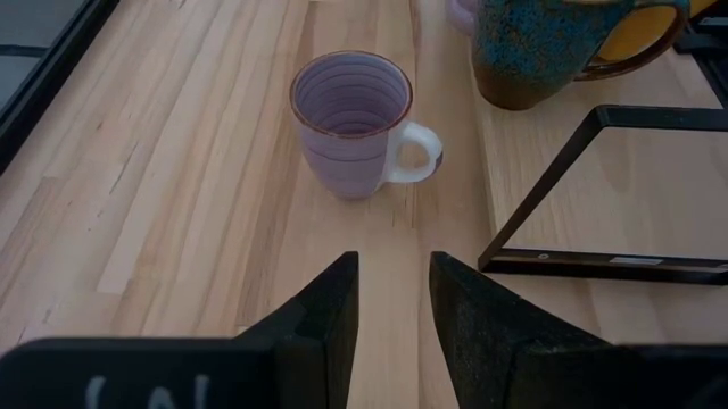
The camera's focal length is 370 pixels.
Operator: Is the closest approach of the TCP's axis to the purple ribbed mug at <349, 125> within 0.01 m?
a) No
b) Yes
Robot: a
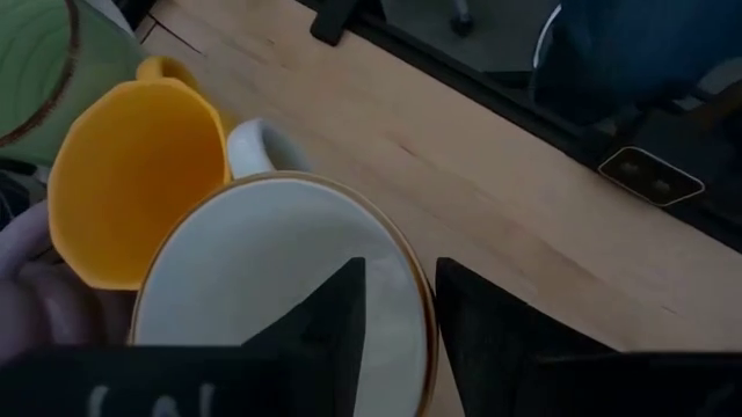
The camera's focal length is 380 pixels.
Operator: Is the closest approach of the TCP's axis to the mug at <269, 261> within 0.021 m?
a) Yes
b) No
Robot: b
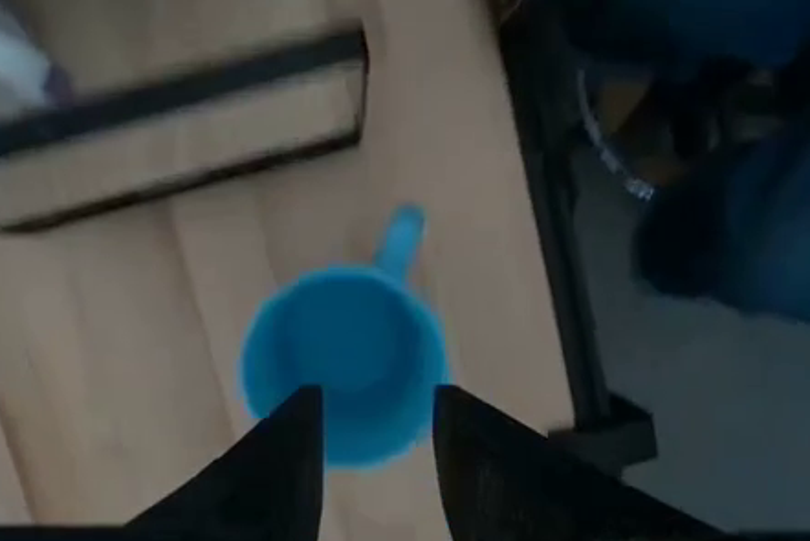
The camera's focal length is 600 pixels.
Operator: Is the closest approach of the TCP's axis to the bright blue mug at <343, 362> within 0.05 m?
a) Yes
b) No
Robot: b
